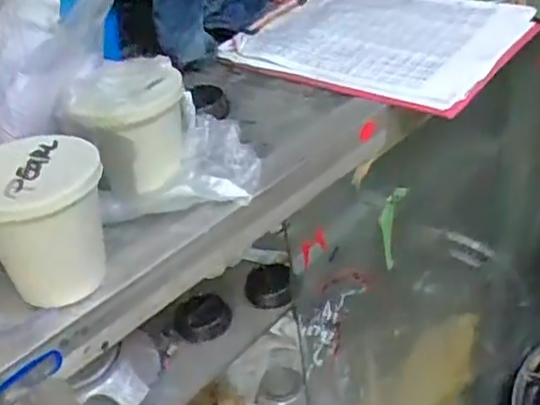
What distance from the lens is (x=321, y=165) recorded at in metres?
0.589

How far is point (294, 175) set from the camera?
56.8 centimetres

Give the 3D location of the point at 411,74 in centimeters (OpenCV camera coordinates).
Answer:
(14.7, -13.2, 66.2)

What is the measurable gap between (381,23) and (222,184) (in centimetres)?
36.0

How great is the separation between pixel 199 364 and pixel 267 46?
0.369 meters

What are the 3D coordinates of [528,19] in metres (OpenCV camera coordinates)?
(0.292, -0.206, 0.724)

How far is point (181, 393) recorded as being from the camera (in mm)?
661

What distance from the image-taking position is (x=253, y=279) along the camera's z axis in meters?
0.738

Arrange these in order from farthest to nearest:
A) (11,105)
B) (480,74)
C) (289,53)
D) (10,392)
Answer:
(289,53), (480,74), (11,105), (10,392)

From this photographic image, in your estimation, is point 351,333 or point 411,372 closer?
point 351,333

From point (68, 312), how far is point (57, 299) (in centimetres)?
1.2

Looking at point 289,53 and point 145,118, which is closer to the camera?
point 145,118

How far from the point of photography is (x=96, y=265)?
0.466 meters

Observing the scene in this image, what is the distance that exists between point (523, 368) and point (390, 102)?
0.935 m

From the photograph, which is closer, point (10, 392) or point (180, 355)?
point (10, 392)

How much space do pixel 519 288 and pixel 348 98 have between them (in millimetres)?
992

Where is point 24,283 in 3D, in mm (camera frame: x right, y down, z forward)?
(-171, 56, 444)

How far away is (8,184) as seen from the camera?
40.6 centimetres

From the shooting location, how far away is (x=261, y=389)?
0.993m

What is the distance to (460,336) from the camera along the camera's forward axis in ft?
4.165

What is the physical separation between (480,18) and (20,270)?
22.90 inches

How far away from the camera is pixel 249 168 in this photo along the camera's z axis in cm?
55.0

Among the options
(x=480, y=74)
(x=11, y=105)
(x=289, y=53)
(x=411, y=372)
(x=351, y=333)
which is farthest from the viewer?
(x=411, y=372)
